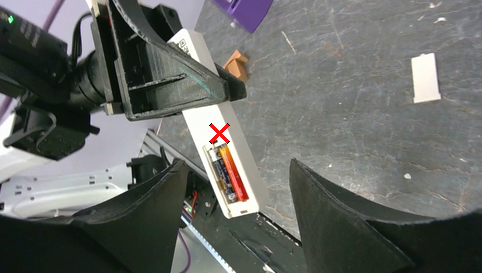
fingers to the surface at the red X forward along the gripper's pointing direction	3.7 cm
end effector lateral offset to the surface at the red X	Left: 1.4 cm
